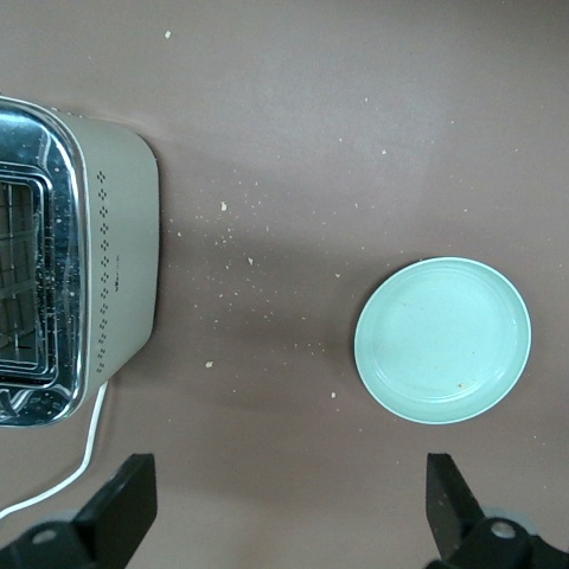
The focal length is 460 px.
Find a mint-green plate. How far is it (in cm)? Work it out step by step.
Pixel: (442, 337)
Endpoints: (355, 340), (530, 340)
Span in pixels = 530 − 355 = 175 px
Real span ≈ 19.8 cm
Distance = focal length × real span / span in pixels = 460 × 19.8 / 175 = 52.0 cm
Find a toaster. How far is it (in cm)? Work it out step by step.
Pixel: (52, 189)
Endpoints: (48, 108), (48, 422)
Span in pixels = 422 − 108 = 314 px
Real span ≈ 23.5 cm
Distance = focal length × real span / span in pixels = 460 × 23.5 / 314 = 34.4 cm
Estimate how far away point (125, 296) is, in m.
0.411
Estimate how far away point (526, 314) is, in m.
0.506
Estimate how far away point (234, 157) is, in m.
0.485
